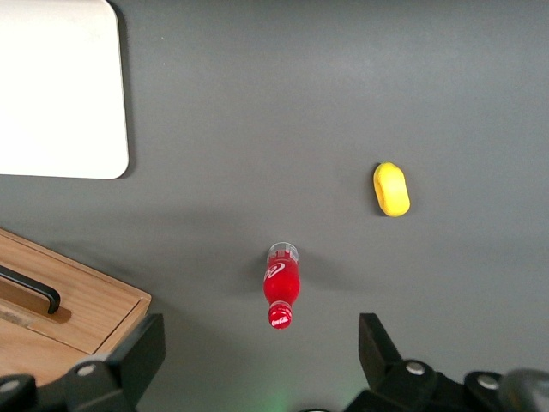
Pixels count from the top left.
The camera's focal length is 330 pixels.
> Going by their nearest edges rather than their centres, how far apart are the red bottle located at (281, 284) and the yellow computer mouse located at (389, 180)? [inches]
5.9
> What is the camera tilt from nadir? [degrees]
15
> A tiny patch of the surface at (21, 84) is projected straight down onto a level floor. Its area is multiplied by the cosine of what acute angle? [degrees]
0
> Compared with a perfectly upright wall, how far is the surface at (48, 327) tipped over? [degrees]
2
